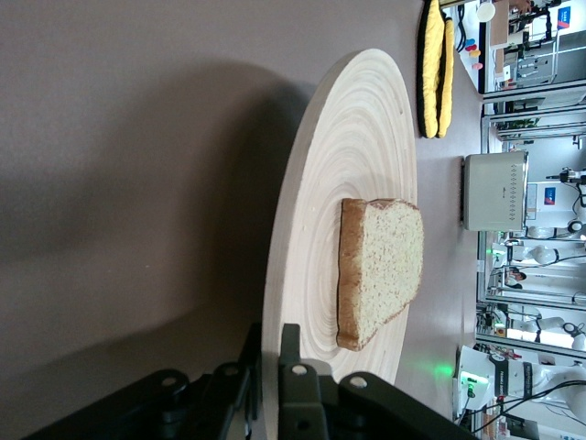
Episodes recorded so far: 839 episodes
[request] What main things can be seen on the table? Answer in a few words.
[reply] Bread slice, wooden plate, toaster-like box, yellow and black cloth item
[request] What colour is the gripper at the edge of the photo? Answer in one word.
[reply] Black
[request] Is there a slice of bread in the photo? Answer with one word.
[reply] Yes
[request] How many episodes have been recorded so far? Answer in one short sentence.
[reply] So far, 839 episodes have been recorded.
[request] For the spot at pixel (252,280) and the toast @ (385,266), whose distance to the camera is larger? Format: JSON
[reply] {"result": "toast @ (385,266)"}
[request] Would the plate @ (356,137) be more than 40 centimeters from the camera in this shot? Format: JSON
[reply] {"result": false}
